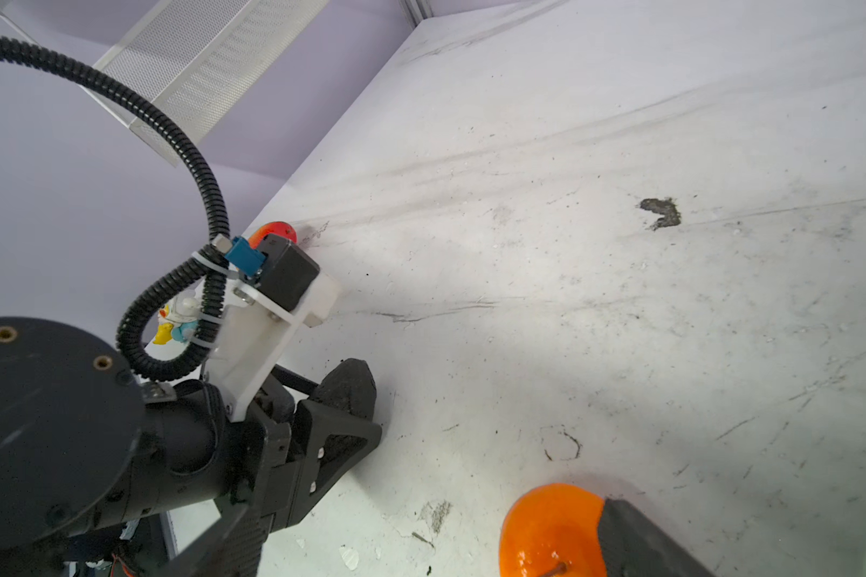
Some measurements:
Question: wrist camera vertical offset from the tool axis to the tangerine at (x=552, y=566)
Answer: Down by 7.3 cm.

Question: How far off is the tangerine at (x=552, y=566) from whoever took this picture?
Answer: 15.5 cm.

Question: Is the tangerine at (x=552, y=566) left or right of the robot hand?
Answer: Right.

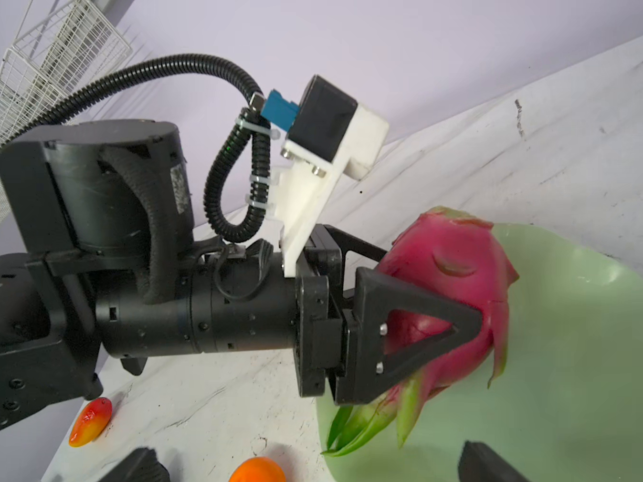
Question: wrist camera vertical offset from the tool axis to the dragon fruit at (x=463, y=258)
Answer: Up by 1.4 cm.

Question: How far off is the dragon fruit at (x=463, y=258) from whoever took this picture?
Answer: 18.3 cm.

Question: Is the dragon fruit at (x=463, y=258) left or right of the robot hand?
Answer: Right.

